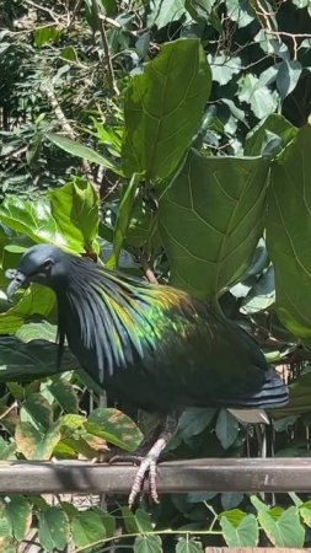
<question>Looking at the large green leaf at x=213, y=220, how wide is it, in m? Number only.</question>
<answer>0.13</answer>
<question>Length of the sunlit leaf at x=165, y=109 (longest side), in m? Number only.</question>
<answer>0.18</answer>
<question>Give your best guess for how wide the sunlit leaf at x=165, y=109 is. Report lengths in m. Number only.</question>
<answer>0.10</answer>
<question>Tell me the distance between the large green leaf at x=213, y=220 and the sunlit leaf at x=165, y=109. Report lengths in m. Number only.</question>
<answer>0.16</answer>
